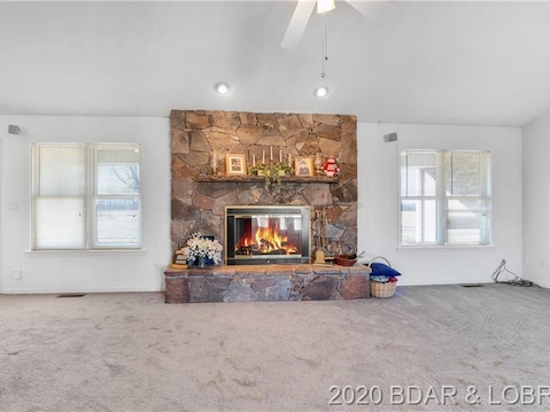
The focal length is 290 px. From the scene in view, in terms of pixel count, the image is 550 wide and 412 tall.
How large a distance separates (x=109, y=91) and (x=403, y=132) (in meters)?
4.12

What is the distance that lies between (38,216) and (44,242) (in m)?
0.37

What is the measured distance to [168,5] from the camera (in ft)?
8.47

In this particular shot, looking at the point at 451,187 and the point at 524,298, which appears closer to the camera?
the point at 524,298

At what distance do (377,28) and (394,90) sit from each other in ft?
3.30

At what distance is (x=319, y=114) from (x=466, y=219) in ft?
9.34

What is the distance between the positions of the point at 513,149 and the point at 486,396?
14.1 ft

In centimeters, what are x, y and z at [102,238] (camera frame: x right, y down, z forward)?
(-243, 45, 394)

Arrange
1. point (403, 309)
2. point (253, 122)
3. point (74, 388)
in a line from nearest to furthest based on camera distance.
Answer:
point (74, 388), point (403, 309), point (253, 122)

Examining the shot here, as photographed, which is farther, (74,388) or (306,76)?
(306,76)

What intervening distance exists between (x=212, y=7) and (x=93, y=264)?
11.4 feet

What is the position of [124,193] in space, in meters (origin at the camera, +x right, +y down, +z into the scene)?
(-2.13, -0.18, 3.97)

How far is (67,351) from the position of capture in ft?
7.37

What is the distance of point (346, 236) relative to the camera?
429 cm

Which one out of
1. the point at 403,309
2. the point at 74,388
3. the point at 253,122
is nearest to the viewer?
the point at 74,388

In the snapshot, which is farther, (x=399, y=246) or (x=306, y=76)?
(x=399, y=246)

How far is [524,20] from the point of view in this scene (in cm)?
299

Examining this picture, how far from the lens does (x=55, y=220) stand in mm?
3847

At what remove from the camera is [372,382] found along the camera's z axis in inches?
78.5

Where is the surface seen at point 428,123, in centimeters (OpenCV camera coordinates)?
(230, -125, 457)

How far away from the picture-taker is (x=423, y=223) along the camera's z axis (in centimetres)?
466

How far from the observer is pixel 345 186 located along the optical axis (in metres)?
4.29

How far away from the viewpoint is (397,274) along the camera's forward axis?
3.84 m
